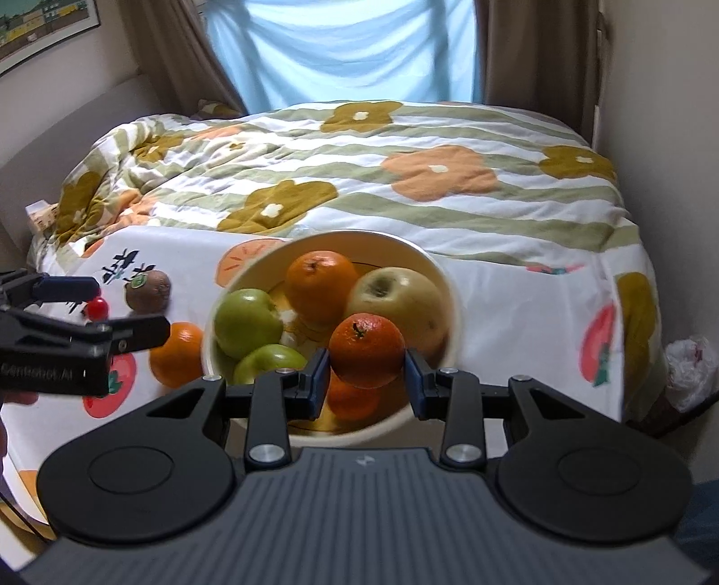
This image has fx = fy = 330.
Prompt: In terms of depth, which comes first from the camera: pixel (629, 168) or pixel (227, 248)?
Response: pixel (227, 248)

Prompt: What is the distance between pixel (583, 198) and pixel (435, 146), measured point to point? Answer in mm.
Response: 427 millimetres

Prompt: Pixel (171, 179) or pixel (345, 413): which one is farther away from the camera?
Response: pixel (171, 179)

